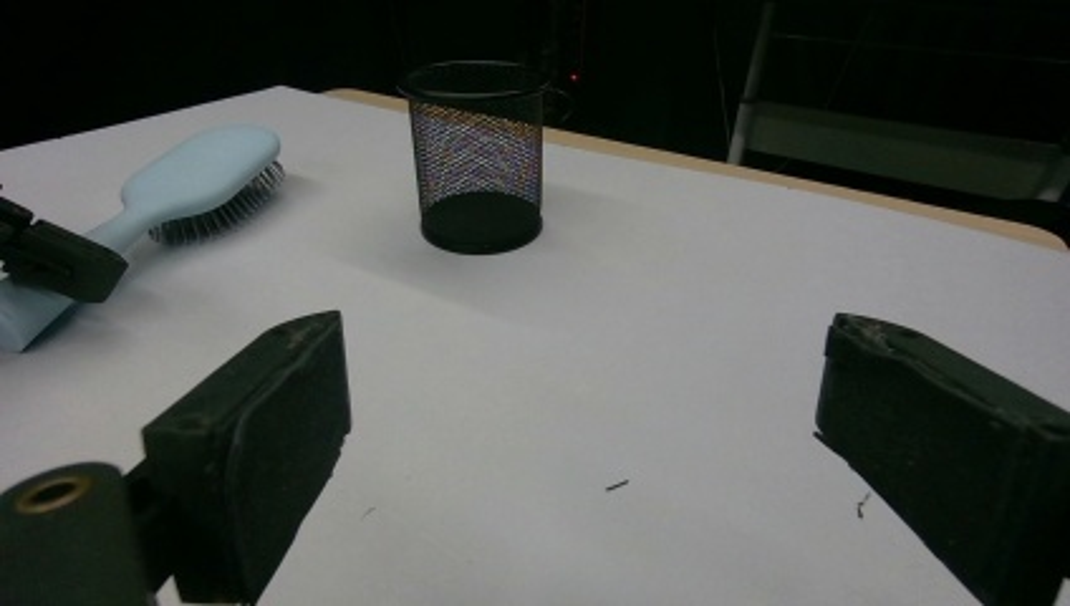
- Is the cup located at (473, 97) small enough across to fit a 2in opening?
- no
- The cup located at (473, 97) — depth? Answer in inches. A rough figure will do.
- 11in
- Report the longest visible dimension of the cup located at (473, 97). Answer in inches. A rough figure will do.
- 5in
